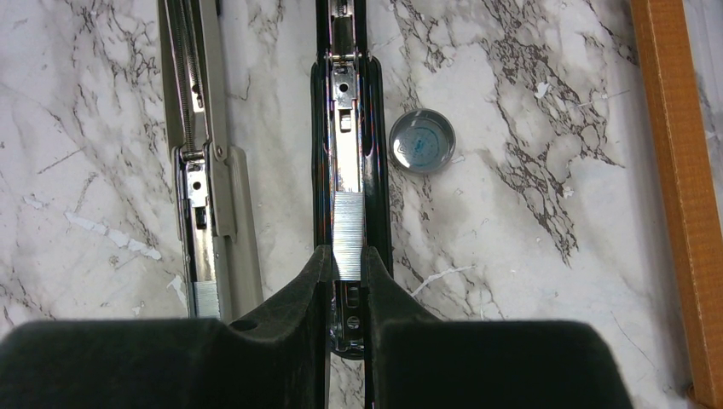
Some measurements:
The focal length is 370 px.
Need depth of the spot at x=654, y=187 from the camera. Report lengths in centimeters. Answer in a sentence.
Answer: The spot at x=654, y=187 has a depth from the camera of 19.0 cm.
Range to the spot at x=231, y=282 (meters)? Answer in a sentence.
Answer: The estimated depth of the spot at x=231, y=282 from the camera is 0.187 m.
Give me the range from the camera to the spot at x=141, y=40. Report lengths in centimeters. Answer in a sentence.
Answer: Measured from the camera, the spot at x=141, y=40 is 20.7 cm away.
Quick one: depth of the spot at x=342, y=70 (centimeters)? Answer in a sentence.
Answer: From the lens, the spot at x=342, y=70 is about 17.3 cm away.
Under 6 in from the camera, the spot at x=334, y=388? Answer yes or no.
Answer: Yes.
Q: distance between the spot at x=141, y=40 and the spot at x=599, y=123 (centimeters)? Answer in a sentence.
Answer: The real-world distance between the spot at x=141, y=40 and the spot at x=599, y=123 is approximately 25.5 cm.
